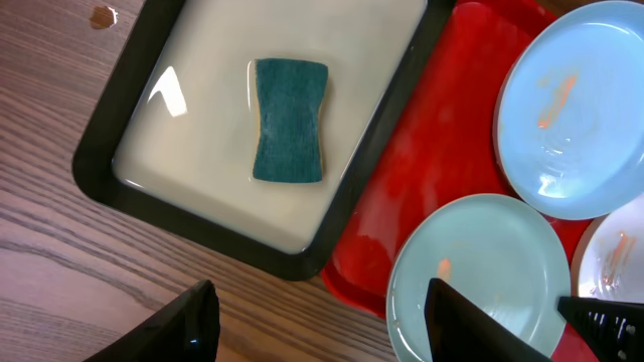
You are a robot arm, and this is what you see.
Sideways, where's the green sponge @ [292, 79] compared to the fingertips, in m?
left: 0.021 m
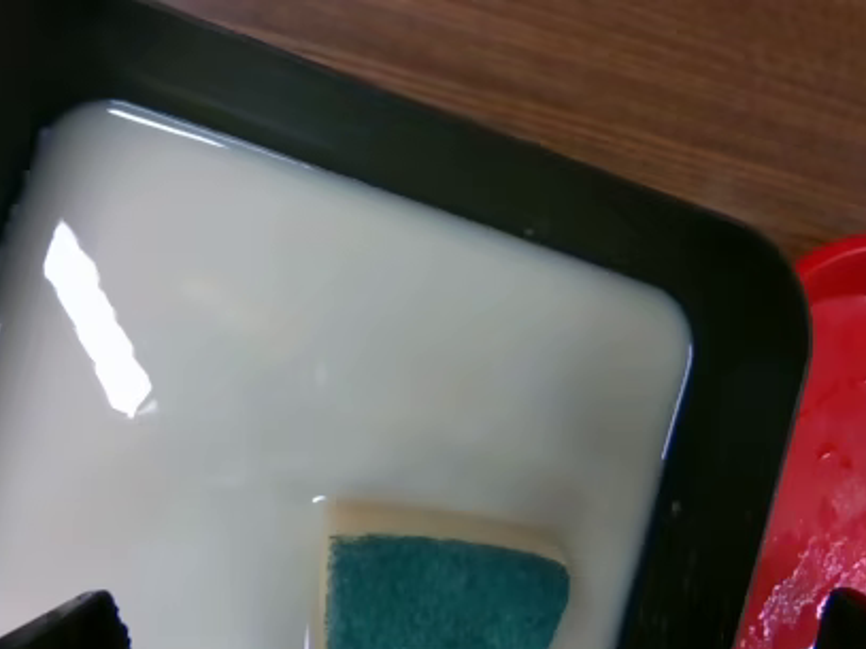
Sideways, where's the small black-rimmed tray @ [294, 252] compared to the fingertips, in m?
left: 0.043 m
